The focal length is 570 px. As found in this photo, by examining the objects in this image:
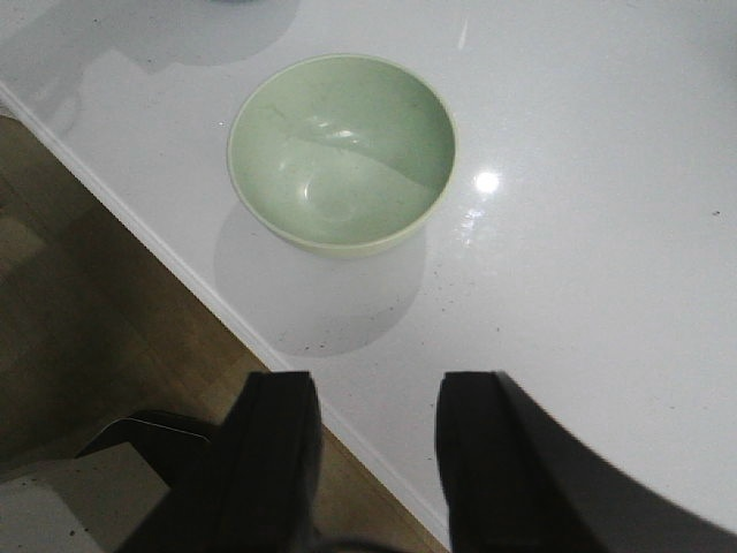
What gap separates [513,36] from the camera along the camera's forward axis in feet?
1.455

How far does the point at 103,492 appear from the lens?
2.388ft

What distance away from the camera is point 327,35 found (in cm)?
44.2

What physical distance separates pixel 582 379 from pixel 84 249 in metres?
1.165

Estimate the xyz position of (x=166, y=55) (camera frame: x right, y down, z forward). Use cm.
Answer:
(-15.0, -15.7, 43.3)

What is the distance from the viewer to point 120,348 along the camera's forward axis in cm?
115.3

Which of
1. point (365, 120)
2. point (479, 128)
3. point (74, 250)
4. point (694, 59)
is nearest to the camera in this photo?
point (365, 120)

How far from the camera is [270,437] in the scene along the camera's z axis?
0.298ft

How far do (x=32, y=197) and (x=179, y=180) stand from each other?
1.094 meters

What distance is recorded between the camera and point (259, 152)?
347 millimetres

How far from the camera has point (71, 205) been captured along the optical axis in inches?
50.33

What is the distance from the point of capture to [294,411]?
0.319 ft

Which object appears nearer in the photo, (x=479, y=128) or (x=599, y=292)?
(x=599, y=292)

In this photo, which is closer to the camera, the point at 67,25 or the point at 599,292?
the point at 599,292

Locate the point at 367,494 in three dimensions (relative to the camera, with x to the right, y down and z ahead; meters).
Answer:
(0.006, 0.416, 1.024)

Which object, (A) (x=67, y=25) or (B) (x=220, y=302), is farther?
(A) (x=67, y=25)

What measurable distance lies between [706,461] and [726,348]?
0.070m

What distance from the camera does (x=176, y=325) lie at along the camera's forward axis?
117.0 cm

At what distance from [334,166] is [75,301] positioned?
101.3 centimetres

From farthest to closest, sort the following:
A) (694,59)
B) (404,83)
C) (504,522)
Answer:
(694,59) → (404,83) → (504,522)

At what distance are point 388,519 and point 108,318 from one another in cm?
68.4

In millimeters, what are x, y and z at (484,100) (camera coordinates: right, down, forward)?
(88, -119, 418)

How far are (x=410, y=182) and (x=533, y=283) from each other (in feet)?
0.334
